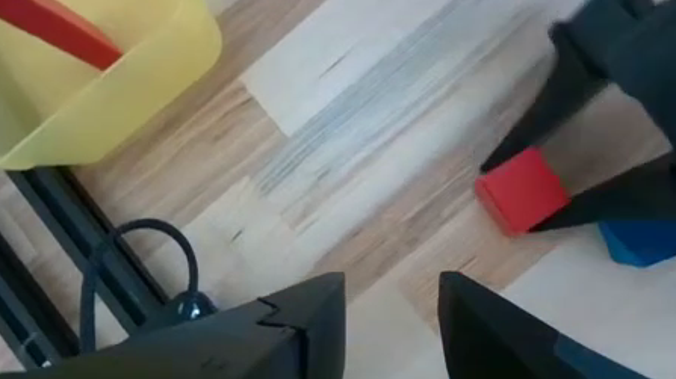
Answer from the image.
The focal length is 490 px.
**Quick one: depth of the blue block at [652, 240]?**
220 mm

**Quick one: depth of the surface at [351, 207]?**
257 mm

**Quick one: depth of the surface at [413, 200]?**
254 mm

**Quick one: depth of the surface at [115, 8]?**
279 mm

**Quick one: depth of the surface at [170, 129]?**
271 mm

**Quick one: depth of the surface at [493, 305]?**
85 mm

